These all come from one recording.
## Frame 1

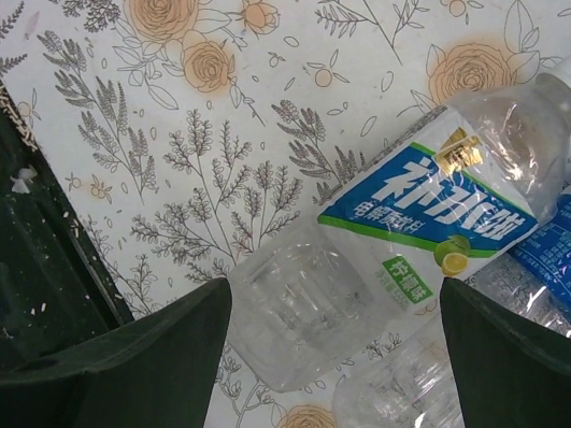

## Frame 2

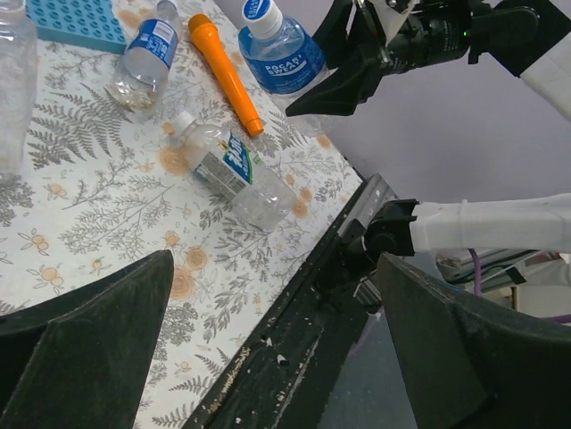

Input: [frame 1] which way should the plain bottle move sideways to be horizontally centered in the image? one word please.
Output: left
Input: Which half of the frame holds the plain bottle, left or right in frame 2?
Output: left
